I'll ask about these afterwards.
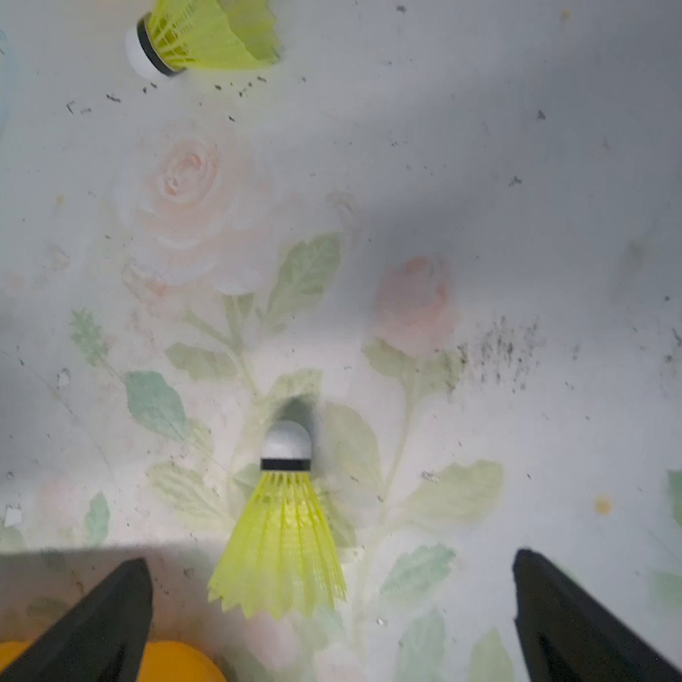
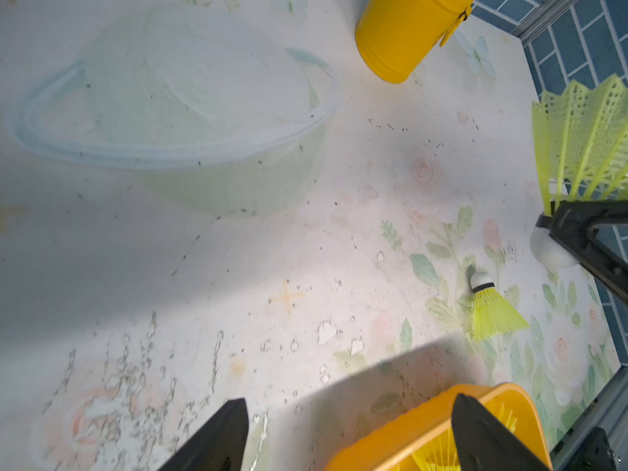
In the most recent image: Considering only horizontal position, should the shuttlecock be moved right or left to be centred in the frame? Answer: left
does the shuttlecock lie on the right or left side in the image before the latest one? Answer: left
